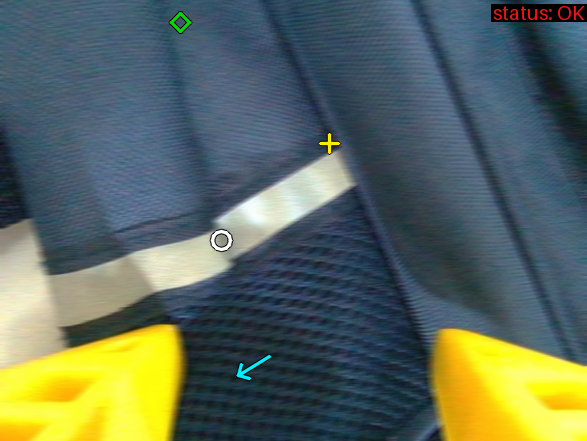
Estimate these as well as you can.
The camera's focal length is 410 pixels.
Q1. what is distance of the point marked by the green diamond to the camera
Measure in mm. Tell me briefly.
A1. Estimated at 98 mm.

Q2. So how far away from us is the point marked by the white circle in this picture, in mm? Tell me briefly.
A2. 103 mm.

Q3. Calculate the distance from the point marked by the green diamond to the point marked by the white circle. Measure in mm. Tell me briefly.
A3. Estimated: 54 mm.

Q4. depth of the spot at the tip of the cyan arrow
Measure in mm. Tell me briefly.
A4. It's roughly 99 mm from the lens.

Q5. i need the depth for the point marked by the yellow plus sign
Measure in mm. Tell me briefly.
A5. It's 112 mm away.

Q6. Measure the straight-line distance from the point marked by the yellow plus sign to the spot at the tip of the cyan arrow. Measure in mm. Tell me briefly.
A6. Approximately 65 mm.

